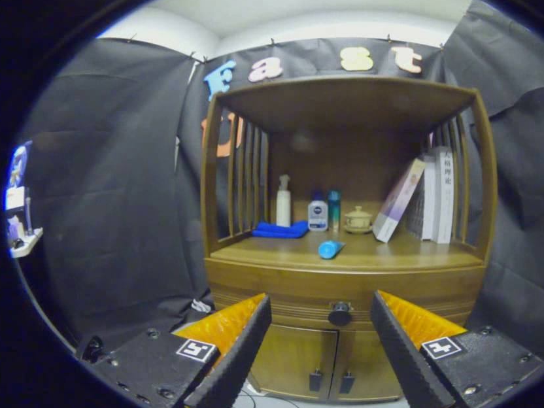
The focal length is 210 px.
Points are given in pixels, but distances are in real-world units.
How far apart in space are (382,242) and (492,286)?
0.727 metres

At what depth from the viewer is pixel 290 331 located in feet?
1.060

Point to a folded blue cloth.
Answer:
[282, 230]

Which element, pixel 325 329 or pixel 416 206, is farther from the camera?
pixel 416 206

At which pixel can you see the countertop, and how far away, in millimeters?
(420, 258), 296 millimeters

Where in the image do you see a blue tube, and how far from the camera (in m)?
(330, 248), 0.349 m

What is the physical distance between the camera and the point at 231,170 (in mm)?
485

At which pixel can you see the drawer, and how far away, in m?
(289, 301), 0.326 m

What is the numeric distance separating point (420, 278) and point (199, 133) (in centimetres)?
124.5

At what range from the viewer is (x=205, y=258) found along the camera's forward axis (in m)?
0.390

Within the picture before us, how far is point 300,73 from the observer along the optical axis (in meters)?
1.054

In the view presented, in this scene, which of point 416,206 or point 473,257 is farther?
point 416,206

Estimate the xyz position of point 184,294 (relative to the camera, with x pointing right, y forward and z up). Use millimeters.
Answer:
(-570, 1082, -600)

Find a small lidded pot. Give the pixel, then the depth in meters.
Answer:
(357,220), 0.538 meters

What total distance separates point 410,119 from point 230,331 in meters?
0.619

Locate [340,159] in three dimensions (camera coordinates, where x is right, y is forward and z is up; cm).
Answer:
(21.1, 62.4, 16.4)

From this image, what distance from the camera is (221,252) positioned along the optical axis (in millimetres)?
417

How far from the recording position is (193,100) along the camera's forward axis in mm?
1125

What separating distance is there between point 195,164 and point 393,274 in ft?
3.630

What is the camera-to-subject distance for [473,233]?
63.7 centimetres

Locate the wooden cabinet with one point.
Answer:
[345, 289]

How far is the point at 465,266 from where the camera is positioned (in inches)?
8.87

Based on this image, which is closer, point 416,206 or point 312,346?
point 312,346
